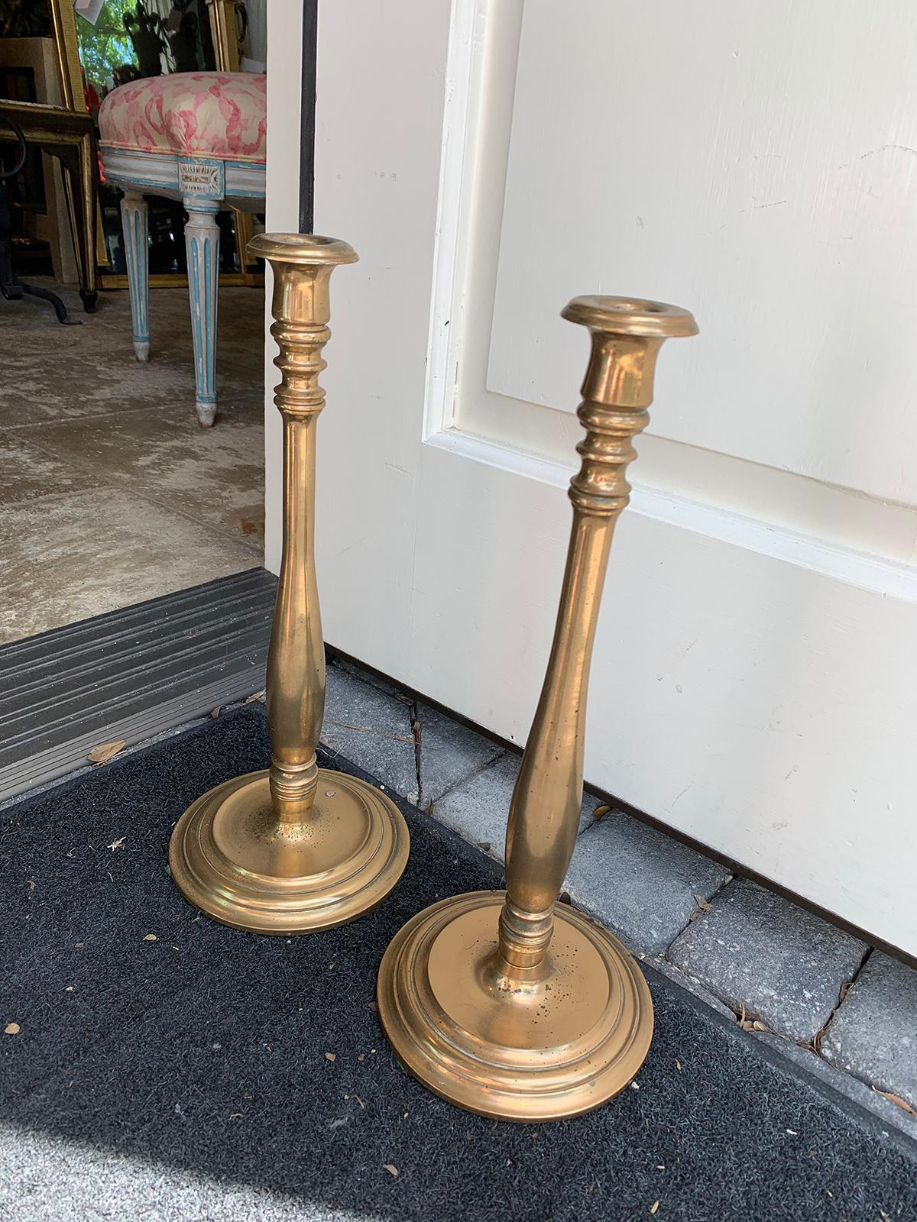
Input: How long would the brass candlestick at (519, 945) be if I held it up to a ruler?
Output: 53.9 centimeters.
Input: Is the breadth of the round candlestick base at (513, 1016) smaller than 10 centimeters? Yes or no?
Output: No.
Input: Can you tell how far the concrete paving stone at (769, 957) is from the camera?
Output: 90.9 centimeters.
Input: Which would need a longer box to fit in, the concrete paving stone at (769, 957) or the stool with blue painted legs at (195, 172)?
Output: The stool with blue painted legs.
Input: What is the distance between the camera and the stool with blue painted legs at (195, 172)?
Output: 177.6 centimeters.
